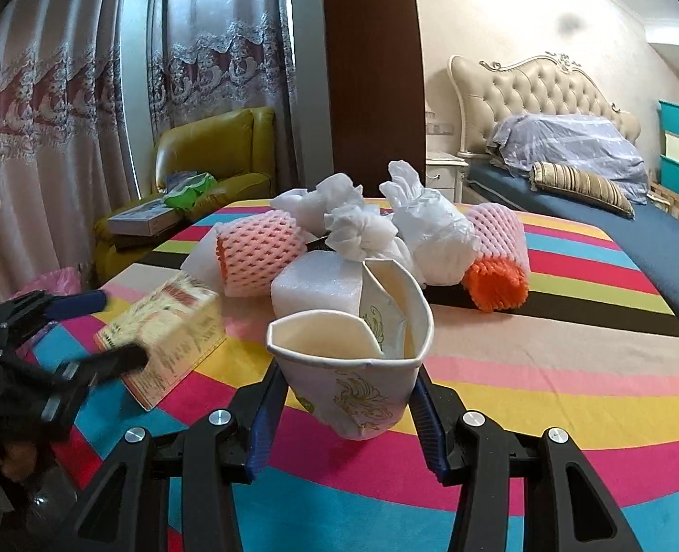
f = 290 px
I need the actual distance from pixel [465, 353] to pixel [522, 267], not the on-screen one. 9.1 centimeters.
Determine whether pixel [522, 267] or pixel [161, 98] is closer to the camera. Pixel [522, 267].
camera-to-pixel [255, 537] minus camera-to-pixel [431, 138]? -170.1 centimeters.
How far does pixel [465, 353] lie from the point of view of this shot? 19.9 centimeters.
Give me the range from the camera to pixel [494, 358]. 18.9 centimeters.
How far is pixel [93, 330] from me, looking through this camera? 25.7 centimeters.
